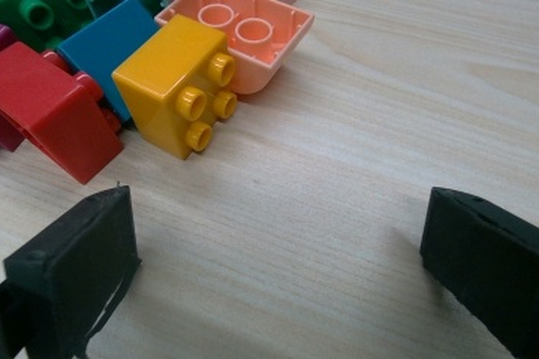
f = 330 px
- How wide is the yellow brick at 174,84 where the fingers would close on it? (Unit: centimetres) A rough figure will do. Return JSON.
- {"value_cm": 4}
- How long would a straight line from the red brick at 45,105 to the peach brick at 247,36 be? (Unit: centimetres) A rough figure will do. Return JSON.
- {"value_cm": 7}
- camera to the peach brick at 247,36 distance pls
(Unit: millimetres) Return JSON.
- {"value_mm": 116}
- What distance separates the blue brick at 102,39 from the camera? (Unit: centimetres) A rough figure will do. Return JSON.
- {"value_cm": 10}
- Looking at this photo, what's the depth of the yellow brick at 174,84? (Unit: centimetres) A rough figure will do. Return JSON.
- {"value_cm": 9}
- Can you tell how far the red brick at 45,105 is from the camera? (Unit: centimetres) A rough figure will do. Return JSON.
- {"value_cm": 9}
